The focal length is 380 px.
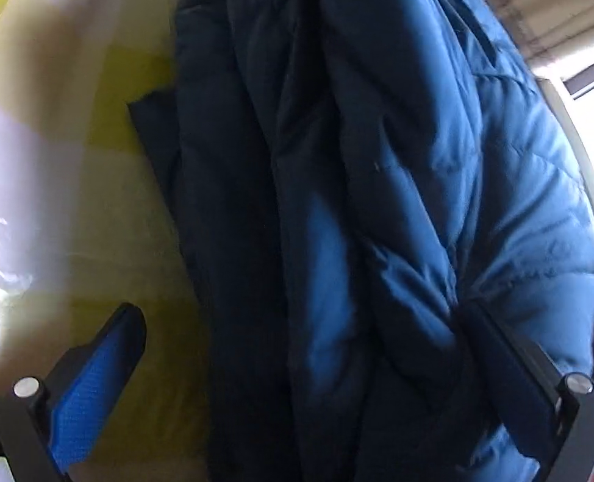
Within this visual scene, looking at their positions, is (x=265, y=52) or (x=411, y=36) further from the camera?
(x=265, y=52)

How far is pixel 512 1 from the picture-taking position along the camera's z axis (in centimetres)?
69.3

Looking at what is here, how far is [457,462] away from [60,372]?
10.3cm

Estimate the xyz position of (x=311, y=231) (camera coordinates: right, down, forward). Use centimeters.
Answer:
(0.4, -0.3, 10.2)

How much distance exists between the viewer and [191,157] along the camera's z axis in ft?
0.422

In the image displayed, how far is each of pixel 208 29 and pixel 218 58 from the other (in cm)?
2.0

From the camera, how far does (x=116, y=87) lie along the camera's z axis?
0.142m

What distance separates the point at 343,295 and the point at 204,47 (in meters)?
0.116

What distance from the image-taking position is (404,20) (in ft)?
0.285

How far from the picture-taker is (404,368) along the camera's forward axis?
9.9cm

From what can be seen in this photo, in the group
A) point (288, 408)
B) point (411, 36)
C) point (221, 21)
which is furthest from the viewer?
point (221, 21)

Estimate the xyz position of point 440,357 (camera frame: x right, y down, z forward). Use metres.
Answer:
(0.039, 0.033, 0.096)

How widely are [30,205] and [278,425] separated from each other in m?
0.113

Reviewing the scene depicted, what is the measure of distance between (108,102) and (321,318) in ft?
0.404

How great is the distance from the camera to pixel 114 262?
0.126 meters

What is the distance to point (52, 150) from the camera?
11.9cm

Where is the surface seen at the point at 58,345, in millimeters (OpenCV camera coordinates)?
(-79, 37, 104)

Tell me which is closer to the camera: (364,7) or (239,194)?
(364,7)

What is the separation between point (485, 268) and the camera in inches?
4.26

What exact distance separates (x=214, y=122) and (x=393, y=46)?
70 mm

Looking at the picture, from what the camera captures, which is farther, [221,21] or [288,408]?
[221,21]

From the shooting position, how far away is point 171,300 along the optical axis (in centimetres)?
13.6

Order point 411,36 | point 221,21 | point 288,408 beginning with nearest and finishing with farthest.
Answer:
point 411,36
point 288,408
point 221,21
